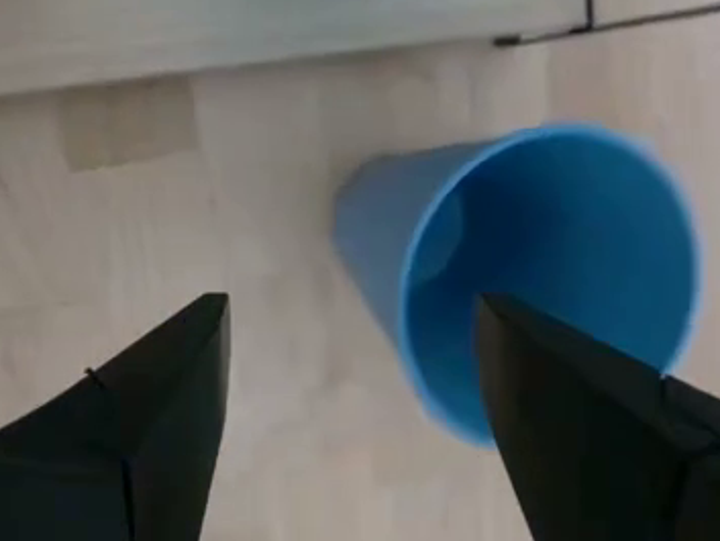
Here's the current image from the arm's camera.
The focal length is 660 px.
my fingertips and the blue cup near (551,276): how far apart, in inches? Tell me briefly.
approx 4.8 inches
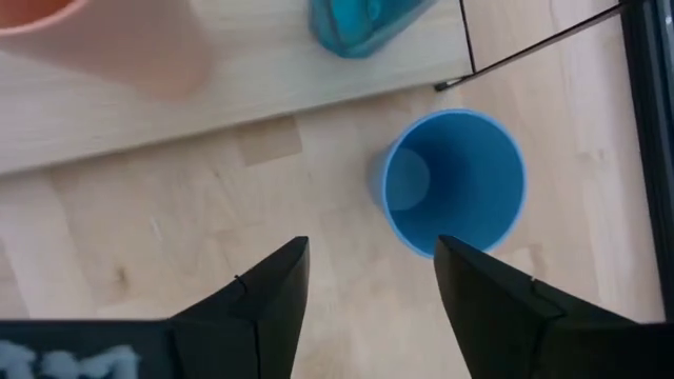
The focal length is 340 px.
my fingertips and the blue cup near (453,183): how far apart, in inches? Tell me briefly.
approx 6.2 inches
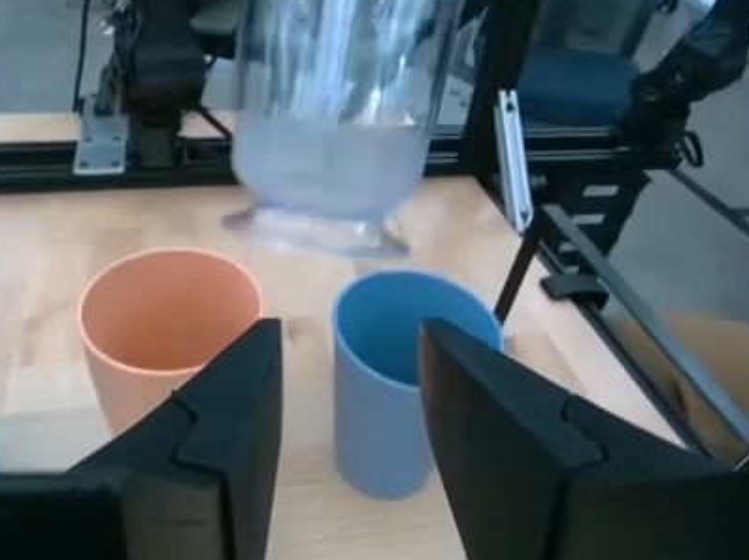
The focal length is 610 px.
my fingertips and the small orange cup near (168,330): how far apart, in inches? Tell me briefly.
approx 8.2 inches
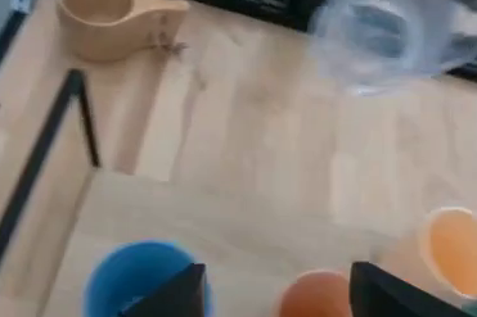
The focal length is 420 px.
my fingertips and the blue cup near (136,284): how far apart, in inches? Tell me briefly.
approx 9.8 inches
